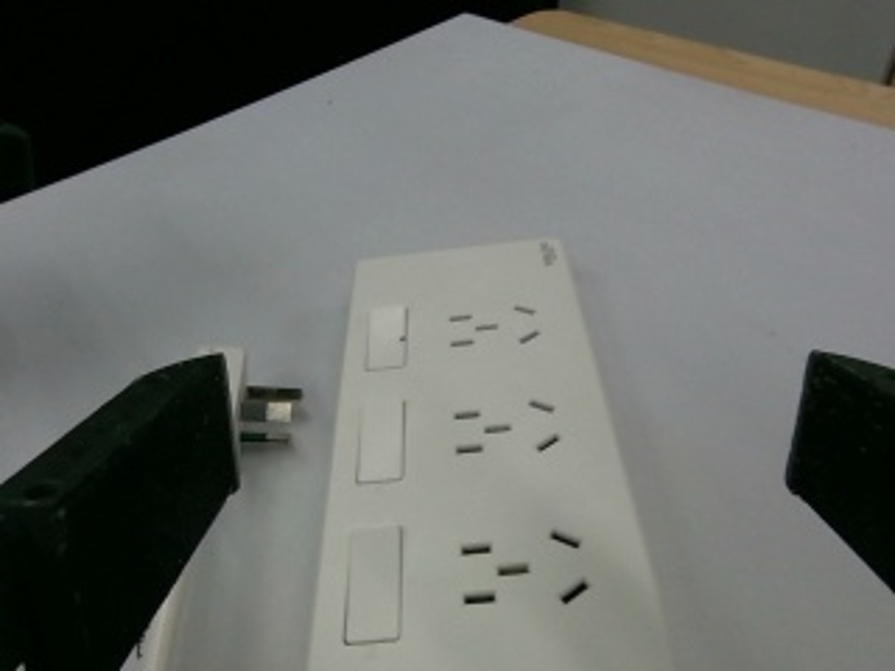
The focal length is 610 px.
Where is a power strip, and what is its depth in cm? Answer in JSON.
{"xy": [485, 571], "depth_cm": 15.3}
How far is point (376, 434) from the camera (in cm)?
18.6
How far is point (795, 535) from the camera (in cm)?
17.4
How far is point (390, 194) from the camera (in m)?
0.331
